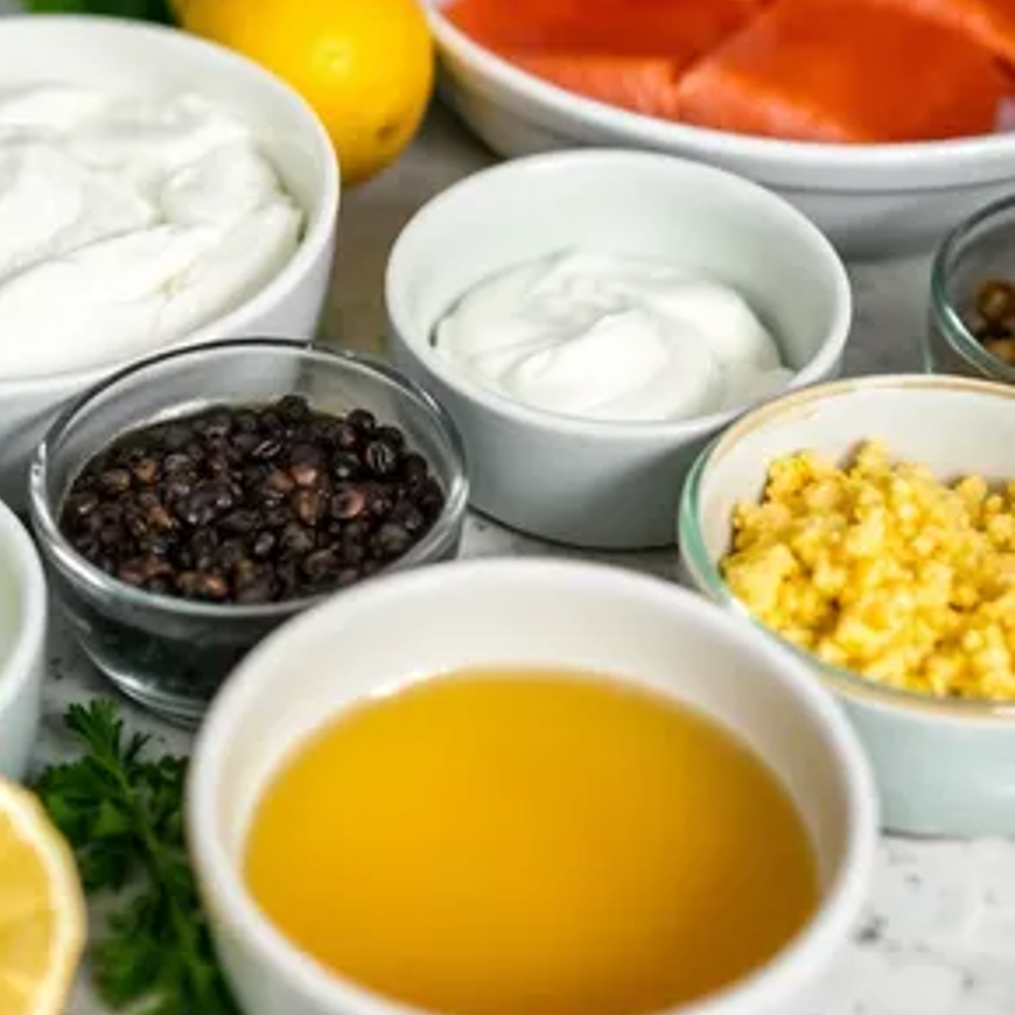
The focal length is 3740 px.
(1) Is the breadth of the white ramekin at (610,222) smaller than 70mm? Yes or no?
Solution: No.
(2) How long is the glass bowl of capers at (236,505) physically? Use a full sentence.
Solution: In the real world, the longest dimension of the glass bowl of capers at (236,505) is about 87mm.
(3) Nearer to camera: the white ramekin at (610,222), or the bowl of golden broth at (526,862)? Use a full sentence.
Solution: Comparing the white ramekin at (610,222) and the bowl of golden broth at (526,862), the smaller distance from the camera belongs to the bowl of golden broth.
